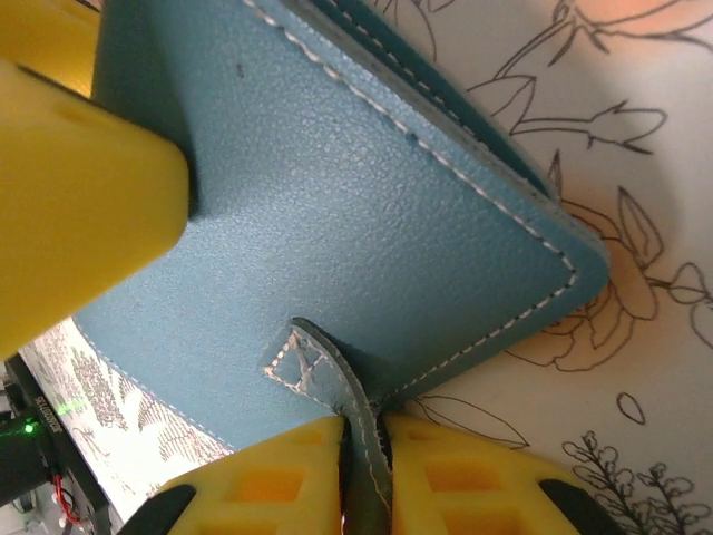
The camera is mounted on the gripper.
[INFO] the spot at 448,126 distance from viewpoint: 52 millimeters
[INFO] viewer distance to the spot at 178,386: 107 millimeters
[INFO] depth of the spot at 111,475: 287 millimeters
